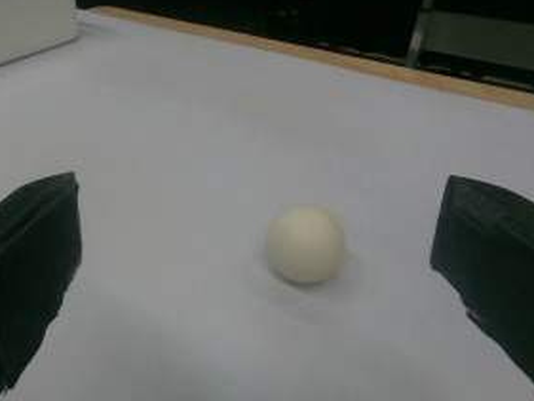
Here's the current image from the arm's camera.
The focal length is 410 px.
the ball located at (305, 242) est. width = 0.040 meters
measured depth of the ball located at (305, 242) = 0.202 meters
